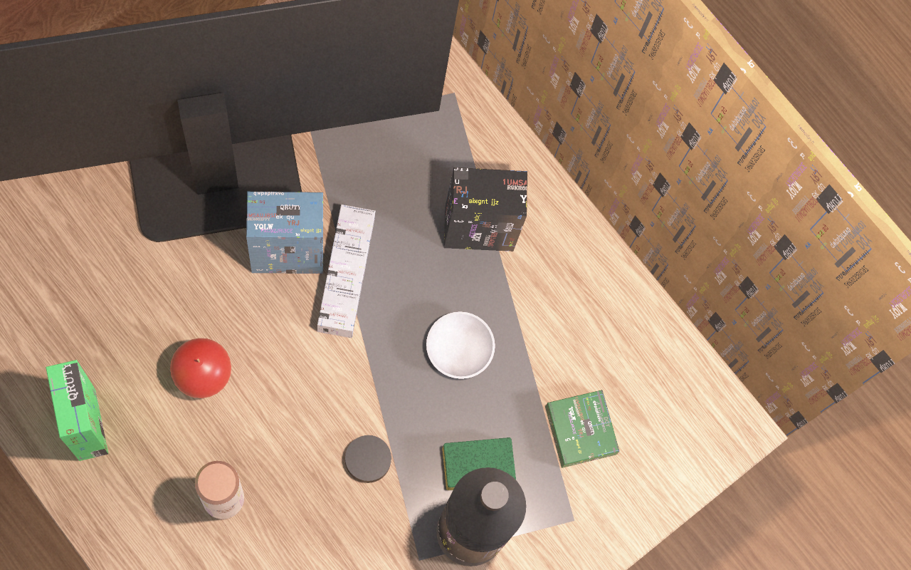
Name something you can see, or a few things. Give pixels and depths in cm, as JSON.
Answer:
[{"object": "box", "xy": [285, 232], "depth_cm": 200.5}]

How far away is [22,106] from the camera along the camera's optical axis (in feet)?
6.060

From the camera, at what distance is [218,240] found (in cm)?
216.1

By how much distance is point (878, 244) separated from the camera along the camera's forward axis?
1.939m

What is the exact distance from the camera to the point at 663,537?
2.098m

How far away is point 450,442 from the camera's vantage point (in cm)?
208.1

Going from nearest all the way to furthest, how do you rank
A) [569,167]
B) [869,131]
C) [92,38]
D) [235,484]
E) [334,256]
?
[92,38]
[235,484]
[334,256]
[569,167]
[869,131]

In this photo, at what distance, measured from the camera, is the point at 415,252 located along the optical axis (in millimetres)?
2178

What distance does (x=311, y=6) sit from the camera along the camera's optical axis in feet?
5.740

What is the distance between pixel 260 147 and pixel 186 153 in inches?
3.91

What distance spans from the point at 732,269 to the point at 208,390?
795 mm

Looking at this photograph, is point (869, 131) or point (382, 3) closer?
point (382, 3)

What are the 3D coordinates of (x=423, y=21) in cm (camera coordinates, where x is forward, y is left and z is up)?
(184.6, 3.7, 30.0)

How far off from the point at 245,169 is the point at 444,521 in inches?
22.37

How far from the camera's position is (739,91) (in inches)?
78.55

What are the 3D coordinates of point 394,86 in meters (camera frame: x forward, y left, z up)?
(2.013, 0.076, 0.247)

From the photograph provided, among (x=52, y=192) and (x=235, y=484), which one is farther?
(x=52, y=192)

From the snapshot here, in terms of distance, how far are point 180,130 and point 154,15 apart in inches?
16.68
